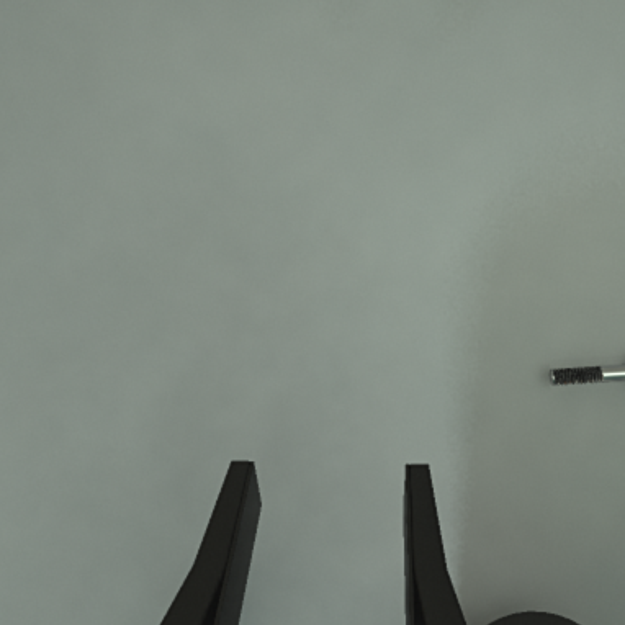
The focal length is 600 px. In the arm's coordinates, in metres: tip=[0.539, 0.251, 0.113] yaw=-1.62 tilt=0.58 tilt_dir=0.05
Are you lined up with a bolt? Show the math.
Bolt: pixel (606, 373)
Going straight down, the gripper lands at: (368, 390)
Gap right in the picture: about 0.082 m
Gap up in the picture: about 0.010 m
Picture right, in the arm's axes = (cos(yaw), sin(yaw)) = (cos(-1.62), sin(-1.62)) = (-0.049, -0.999)
Picture up, in the arm's axes = (-sin(yaw), cos(yaw)) = (0.999, -0.049)
Move = gap right * picture right + gap up * picture up = 0.082 * (-0.049, -0.999) + 0.010 * (0.999, -0.049) = (0.006, -0.082) m
New position = tip + move = (0.539, 0.251) + (0.006, -0.082) = (0.545, 0.169) m
Distance to move = sqrt(0.006^2 + (-0.082)^2) = 0.082 m
Lined up (within 0.02 m)? 0.082 >= 0.02, so no
